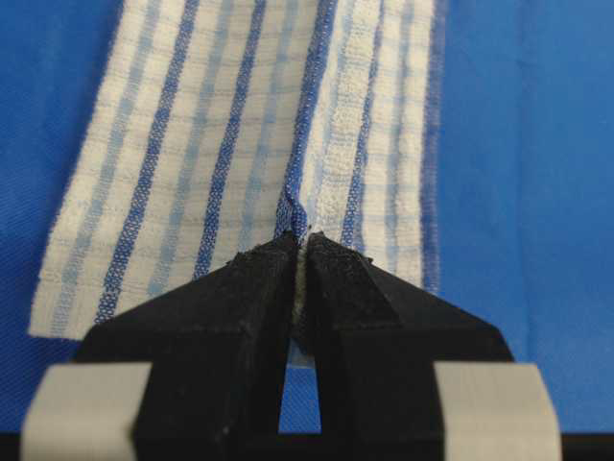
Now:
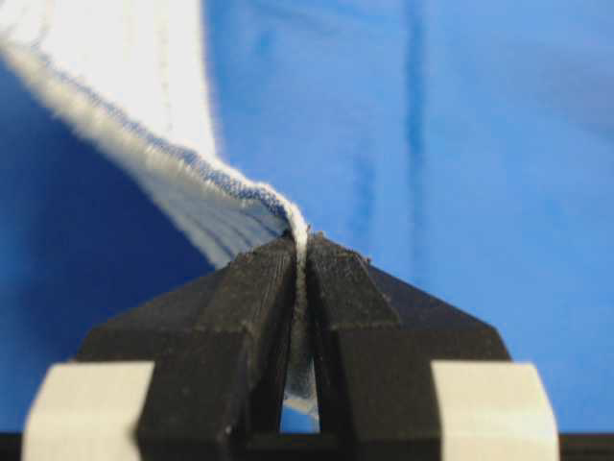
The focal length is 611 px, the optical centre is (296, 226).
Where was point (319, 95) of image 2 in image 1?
out of view
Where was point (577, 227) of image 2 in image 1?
out of view
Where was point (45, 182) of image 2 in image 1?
out of view
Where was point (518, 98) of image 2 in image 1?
out of view
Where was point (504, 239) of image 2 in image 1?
out of view
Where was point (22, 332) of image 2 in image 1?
[57, 71]
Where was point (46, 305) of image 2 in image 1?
[85, 43]
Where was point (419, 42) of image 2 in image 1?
out of view
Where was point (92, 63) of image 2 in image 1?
out of view
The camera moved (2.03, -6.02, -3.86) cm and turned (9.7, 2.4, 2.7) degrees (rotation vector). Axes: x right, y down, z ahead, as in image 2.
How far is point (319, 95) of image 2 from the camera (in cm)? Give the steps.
Match in image 1: out of view, so can't triangulate
Depth ≈ 33.9 cm
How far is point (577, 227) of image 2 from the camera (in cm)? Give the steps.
Match in image 1: out of view, so can't triangulate
Depth ≈ 33.5 cm
